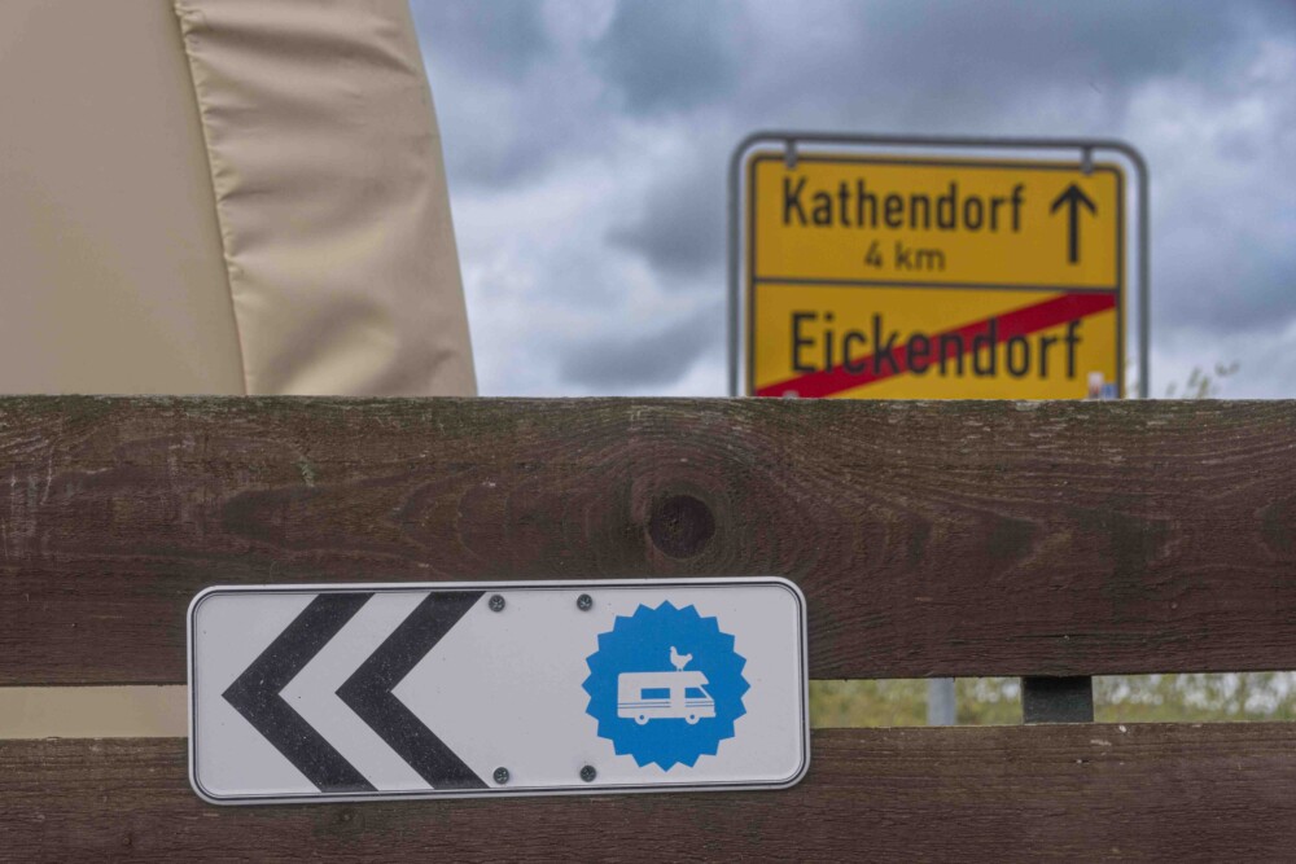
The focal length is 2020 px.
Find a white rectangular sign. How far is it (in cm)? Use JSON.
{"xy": [495, 687], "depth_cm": 131.1}
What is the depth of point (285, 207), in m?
1.93
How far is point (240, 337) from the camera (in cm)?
189.1
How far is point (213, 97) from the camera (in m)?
1.90
